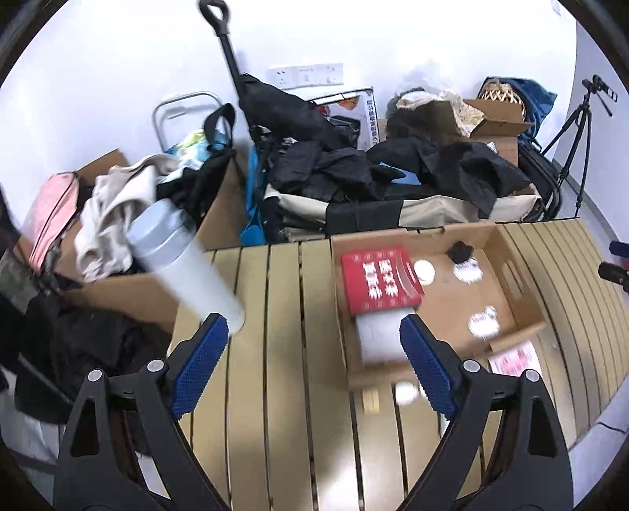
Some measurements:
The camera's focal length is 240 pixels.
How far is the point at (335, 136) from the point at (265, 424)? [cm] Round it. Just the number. 68
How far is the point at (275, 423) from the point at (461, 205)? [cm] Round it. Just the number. 54
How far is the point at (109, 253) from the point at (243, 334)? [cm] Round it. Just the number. 42
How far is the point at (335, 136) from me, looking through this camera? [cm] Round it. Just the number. 63
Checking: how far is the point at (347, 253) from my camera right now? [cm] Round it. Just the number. 37
